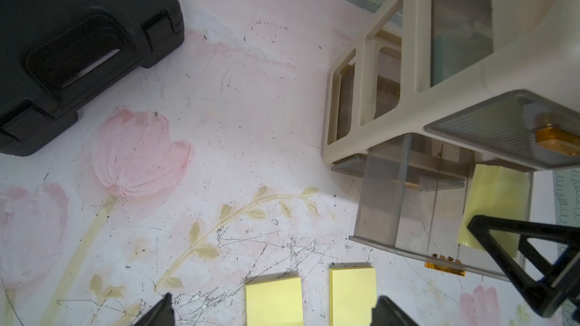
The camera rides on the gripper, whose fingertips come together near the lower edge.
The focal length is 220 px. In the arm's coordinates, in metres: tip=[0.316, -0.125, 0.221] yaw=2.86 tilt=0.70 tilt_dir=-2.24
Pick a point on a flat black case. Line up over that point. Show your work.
Flat black case: pixel (48, 62)
Where the gripper would land: (226, 254)
Error right in the picture ≈ -0.185 m
Error up in the picture ≈ 0.187 m
Picture right, in the arm's axes = (cos(yaw), sin(yaw)) = (cos(2.86), sin(2.86)) = (-0.961, 0.278)
Picture up, in the arm's axes = (-sin(yaw), cos(yaw)) = (-0.278, -0.961)
Move = error right × picture right + error up × picture up = -0.185 × (-0.961, 0.278) + 0.187 × (-0.278, -0.961) = (0.126, -0.231) m
New position = tip + move = (0.316, -0.125) + (0.126, -0.231) = (0.442, -0.356) m
Length of the move = √(0.126² + (-0.231)²) = 0.263 m
Already lined up (within 0.02 m)? 0.263 ≥ 0.02, so no
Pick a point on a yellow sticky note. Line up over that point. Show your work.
Yellow sticky note: pixel (495, 198)
Where the gripper would land: (226, 254)
Error right in the picture ≈ 0.236 m
Error up in the picture ≈ 0.056 m
Picture right, in the arm's axes = (cos(yaw), sin(yaw)) = (cos(2.86), sin(2.86)) = (-0.961, 0.278)
Picture up, in the arm's axes = (-sin(yaw), cos(yaw)) = (-0.278, -0.961)
Move = error right × picture right + error up × picture up = 0.236 × (-0.961, 0.278) + 0.056 × (-0.278, -0.961) = (-0.242, 0.012) m
New position = tip + move = (0.316, -0.125) + (-0.242, 0.012) = (0.074, -0.113) m
Length of the move = √((-0.242)² + 0.012²) = 0.242 m
Already lined up (within 0.02 m)? 0.242 ≥ 0.02, so no
